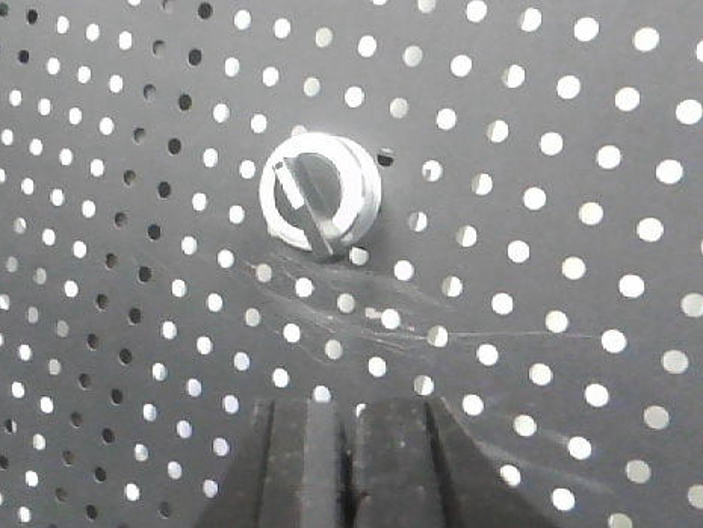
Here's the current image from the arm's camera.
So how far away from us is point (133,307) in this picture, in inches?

Somewhere near 10.5 in.

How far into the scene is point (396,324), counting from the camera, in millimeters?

227 mm or so.

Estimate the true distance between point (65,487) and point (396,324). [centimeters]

~14.8 cm

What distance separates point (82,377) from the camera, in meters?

I'd say 0.281 m.

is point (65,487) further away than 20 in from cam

No.

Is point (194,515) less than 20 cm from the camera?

No.

